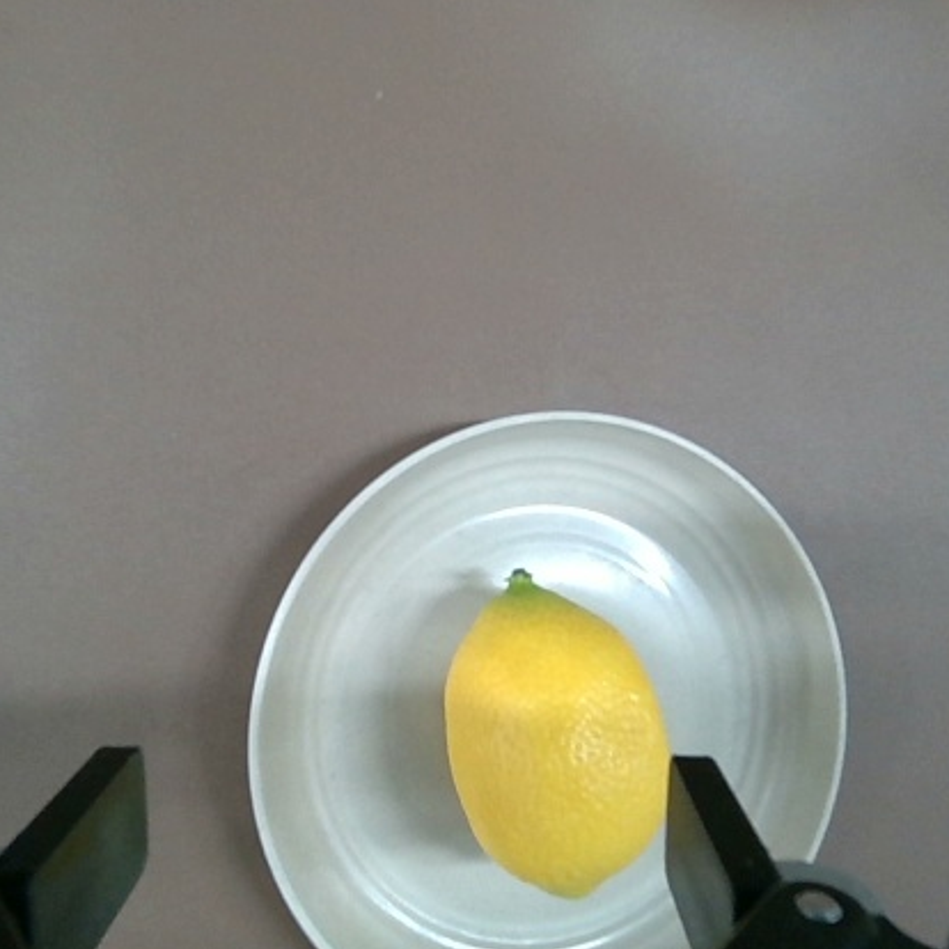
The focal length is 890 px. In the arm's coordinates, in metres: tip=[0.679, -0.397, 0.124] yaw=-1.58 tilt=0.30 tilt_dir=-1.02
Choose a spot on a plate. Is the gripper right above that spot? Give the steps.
Plate: pixel (340, 704)
Where the gripper would land: (338, 690)
Error right in the image ≈ 0.000 m
Error up in the image ≈ -0.005 m
Image right, in the arm's axes = (cos(yaw), sin(yaw)) = (cos(-1.58), sin(-1.58)) = (-0.009, -1.000)
Image up, in the arm's axes = (-sin(yaw), cos(yaw)) = (1.000, -0.009)
Move = error right · image right + error up · image up = 0.000 · (-0.009, -1.000) + (-0.005) · (1.000, -0.009) = (-0.005, 0.000) m
Target = tip + move = (0.679, -0.397) + (-0.005, 0.000) = (0.674, -0.397) m
Distance to move = √((-0.005)² + 0.000²) = 0.005 m
Lined up (within 0.02 m)? 0.005 < 0.02, so yes
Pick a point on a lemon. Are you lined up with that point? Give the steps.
Lemon: pixel (558, 741)
Where the gripper would land: (338, 690)
Error right in the image ≈ 0.053 m
Error up in the image ≈ -0.010 m
Image right, in the arm's axes = (cos(yaw), sin(yaw)) = (cos(-1.58), sin(-1.58)) = (-0.009, -1.000)
Image up, in the arm's axes = (-sin(yaw), cos(yaw)) = (1.000, -0.009)
Move = error right · image right + error up · image up = 0.053 · (-0.009, -1.000) + (-0.010) · (1.000, -0.009) = (-0.010, -0.053) m
Target = tip + move = (0.679, -0.397) + (-0.010, -0.053) = (0.669, -0.450) m
Distance to move = √((-0.010)² + (-0.053)²) = 0.054 m
Lined up (within 0.02 m)? 0.054 ≥ 0.02, so no
